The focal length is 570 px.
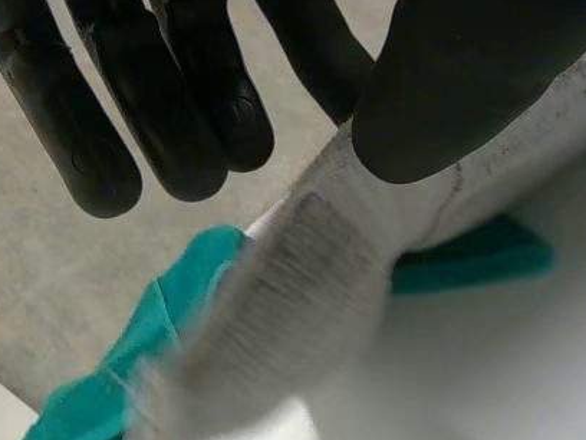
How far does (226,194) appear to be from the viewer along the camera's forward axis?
736 millimetres

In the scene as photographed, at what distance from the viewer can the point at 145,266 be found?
719 mm

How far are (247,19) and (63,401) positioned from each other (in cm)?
49.0

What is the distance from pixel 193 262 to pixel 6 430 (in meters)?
0.320

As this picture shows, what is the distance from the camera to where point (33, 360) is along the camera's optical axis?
27.31 inches

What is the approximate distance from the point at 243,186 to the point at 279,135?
0.082 m

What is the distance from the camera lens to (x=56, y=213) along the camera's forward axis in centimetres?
67.0

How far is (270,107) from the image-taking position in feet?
2.411

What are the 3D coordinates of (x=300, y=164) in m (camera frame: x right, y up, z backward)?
(0.010, 0.075, -0.763)

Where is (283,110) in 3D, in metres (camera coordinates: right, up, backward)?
(-0.013, 0.145, -0.741)

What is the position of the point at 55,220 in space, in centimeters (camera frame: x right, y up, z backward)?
(-29.0, -0.1, -67.1)

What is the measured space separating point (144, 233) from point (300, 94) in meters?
0.274

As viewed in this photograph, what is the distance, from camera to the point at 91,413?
0.459 m

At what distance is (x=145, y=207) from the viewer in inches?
27.74

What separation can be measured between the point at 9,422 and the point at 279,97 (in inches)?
20.18

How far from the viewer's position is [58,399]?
485mm

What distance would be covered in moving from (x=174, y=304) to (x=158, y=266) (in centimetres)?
23.9

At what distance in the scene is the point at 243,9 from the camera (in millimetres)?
700
